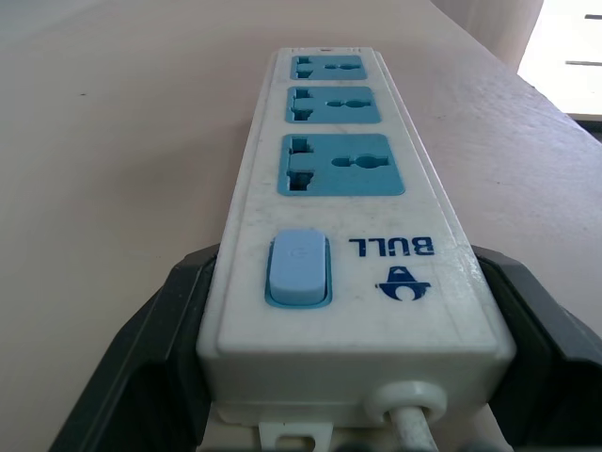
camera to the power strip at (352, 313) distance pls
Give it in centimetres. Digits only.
6.7
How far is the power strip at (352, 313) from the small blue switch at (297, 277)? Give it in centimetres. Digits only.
1.2
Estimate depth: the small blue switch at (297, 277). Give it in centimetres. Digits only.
6.9
